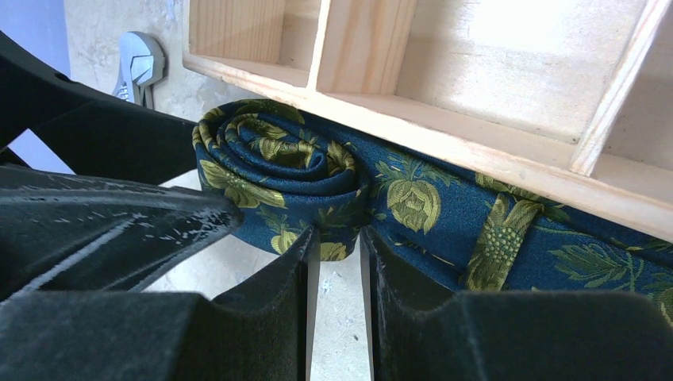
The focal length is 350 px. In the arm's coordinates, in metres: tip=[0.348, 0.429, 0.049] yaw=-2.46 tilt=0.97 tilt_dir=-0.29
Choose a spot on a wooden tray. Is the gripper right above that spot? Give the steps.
Wooden tray: pixel (517, 86)
Where the gripper would land: (339, 231)
Gap right in the image ≈ 0.063 m
Gap up in the image ≈ 0.057 m
Image right, in the arm's axes = (cos(yaw), sin(yaw)) = (cos(-2.46), sin(-2.46)) = (-0.777, -0.630)
Image up, in the arm's axes = (-sin(yaw), cos(yaw)) = (0.630, -0.777)
Move = gap right × image right + gap up × image up = 0.063 × (-0.777, -0.630) + 0.057 × (0.630, -0.777) = (-0.013, -0.084) m
New position = tip + move = (0.348, 0.429) + (-0.013, -0.084) = (0.335, 0.345) m
Length of the move = √((-0.013)² + (-0.084)²) = 0.085 m
Lined up (within 0.02 m)? 0.085 ≥ 0.02, so no
